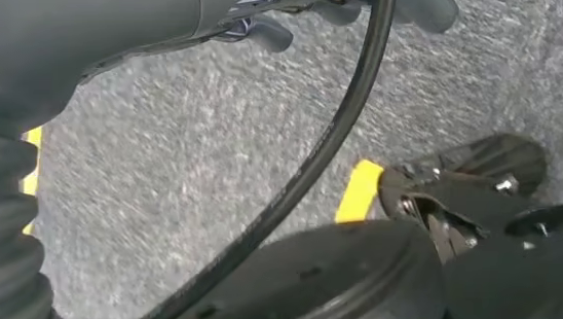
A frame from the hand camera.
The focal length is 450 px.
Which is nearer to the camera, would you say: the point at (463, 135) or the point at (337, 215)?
the point at (463, 135)
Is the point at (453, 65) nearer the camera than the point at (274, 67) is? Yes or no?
yes
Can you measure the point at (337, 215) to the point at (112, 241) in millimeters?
about 561 mm
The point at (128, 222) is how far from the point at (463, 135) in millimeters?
about 726 mm
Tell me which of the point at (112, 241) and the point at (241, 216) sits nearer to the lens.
the point at (241, 216)
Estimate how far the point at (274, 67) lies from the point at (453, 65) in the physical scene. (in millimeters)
about 299 mm
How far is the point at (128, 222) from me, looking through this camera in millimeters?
about 1011 mm
